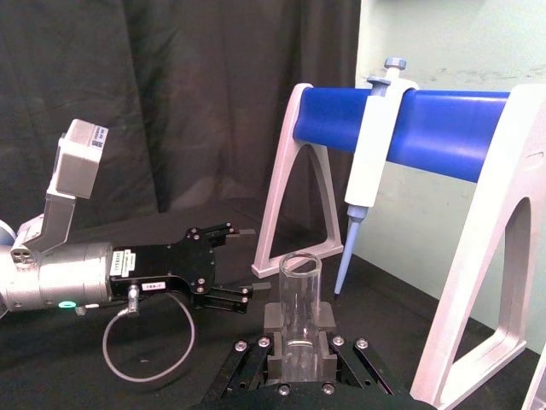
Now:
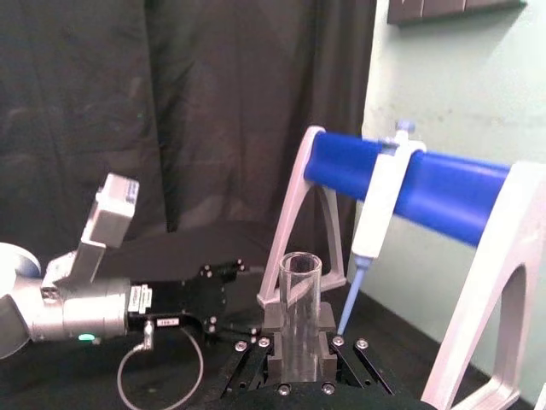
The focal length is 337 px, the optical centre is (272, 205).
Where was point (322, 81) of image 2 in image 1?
[310, 48]
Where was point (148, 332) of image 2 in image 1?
[133, 296]
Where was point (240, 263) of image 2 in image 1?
[229, 226]
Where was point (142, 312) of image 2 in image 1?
[125, 275]
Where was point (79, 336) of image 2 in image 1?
[59, 304]
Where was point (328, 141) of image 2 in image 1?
[316, 95]
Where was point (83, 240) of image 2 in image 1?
[49, 191]
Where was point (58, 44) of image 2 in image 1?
[26, 13]
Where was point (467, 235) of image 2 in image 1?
[466, 171]
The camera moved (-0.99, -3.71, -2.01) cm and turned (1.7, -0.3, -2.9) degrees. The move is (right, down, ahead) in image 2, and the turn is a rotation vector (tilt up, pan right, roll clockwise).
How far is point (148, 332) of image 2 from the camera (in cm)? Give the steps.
Match in image 1: (133, 296)
Lens distortion: small
With the camera's turn undone = (133, 296) rotated by (-1.7, 0.3, 2.9) degrees = (129, 299)
Disparity in y = 299 - 332 = -33 px
Pixels from centre = 299 - 205 = 94 px
Depth = (focal length * move down - pixels from centre * move ahead) / disparity = (337 * (-3.71) - 94 * (-2.01)) / (-33) = (-1250.27 - (-188.94)) / (-33) = -1061.33 / (-33) = 32.2 cm
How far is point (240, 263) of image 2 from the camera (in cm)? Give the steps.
Match in image 1: (229, 226)
Lens distortion: small
With the camera's turn undone = (229, 226) rotated by (-1.7, 0.3, 2.9) degrees = (229, 234)
Disparity in y = 234 - 263 = -29 px
Pixels from centre = 234 - 205 = 29 px
Depth = (focal length * move down - pixels from centre * move ahead) / disparity = (337 * (-3.71) - 29 * (-2.01)) / (-29) = (-1250.27 - (-58.29)) / (-29) = -1191.98 / (-29) = 41.1 cm
